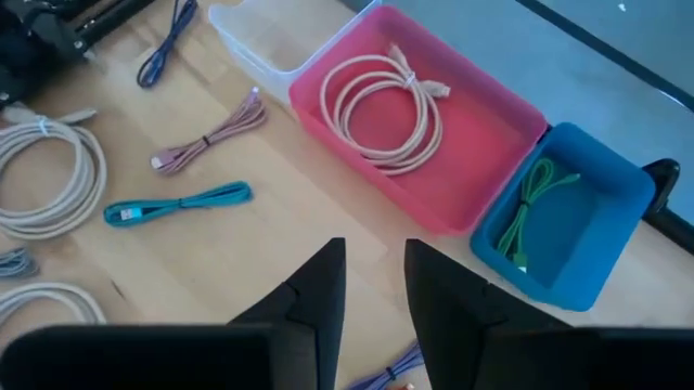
* **the teal bin near (628,178) longest visible dimension:** 19 centimeters.
* **the pink bin near (510,114) range from camera:** 44 centimeters.
* **breadth of the teal bin near (628,178):** 13 centimeters.
* **depth to the white coil near (382,98):** 48 centimeters.
* **the teal bin near (628,178) camera range:** 41 centimeters.
